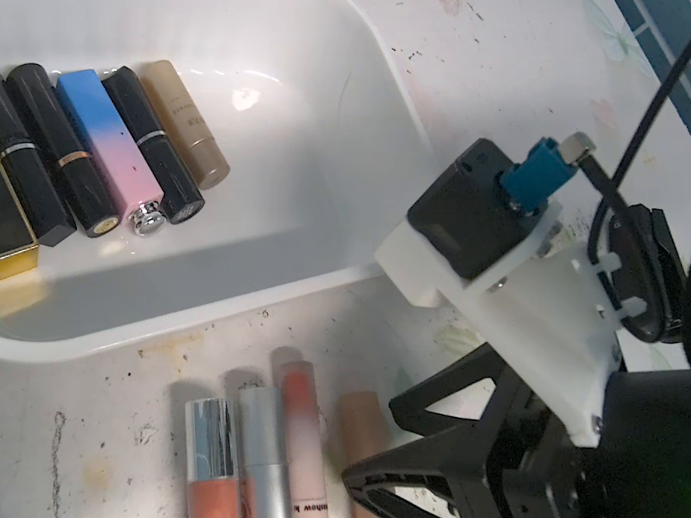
the depth at pixel (201, 485)? Answer in inches. Reply in plain English.

About 7.8 inches from the camera.

Estimate how far pixel (45, 198) lies from pixel (75, 396) in the physical scene. Answer in inches. Reply in plain English.

I'd say 3.2 inches.

Estimate depth: pixel (75, 396). Answer in inches. Reply in plain English.

Depth: 7.7 inches.

Looking at this photo, what's the depth of pixel (575, 72)? Answer in inches. Reply in plain English.

About 22.6 inches.

In this picture, how far from the camera is pixel (45, 198)? Answer in inches. Reply in plain English.

Its depth is about 7.8 inches.

Depth comparison between pixel (603, 76) and pixel (264, 409): which is farther? Reply in plain English.

Pixel (603, 76) is the farther one.

camera to pixel (260, 383) distance pls
Answer in inches. Reply in plain English.

Maybe 9.8 inches.

